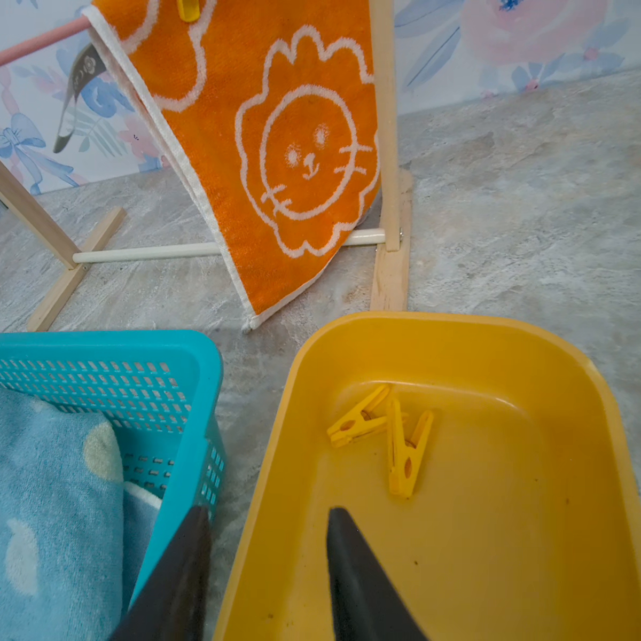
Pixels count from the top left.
Would a small rightward step of the gripper, as seen by the wrist camera, shrink its side-to-side gap to the yellow clothespin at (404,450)?
yes

From the camera's view, which side of the gripper is the yellow clothespin not on, left or right?
left

Turning the photo upside down by flipping it top to bottom, on which side would the blue towel at (38,457) appear, left or right?
left

If x were measured leftward from the right edge, which of the yellow tub at (515,553) and the image centre would have the higher x, the centre or the object?
the centre

